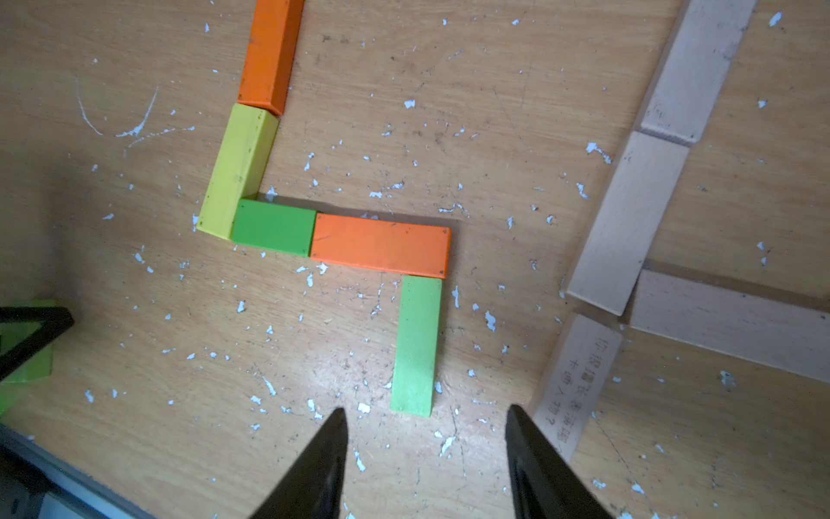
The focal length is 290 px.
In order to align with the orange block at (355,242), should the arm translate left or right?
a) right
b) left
b
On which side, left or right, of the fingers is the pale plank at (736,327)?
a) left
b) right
b
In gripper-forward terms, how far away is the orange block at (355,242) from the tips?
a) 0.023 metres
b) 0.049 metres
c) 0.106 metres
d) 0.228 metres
c
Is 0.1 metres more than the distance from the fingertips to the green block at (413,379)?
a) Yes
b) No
a
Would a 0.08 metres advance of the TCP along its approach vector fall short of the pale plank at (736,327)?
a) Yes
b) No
b
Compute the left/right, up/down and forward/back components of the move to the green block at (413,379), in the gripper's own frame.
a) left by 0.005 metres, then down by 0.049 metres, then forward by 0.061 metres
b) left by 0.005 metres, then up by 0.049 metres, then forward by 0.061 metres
a
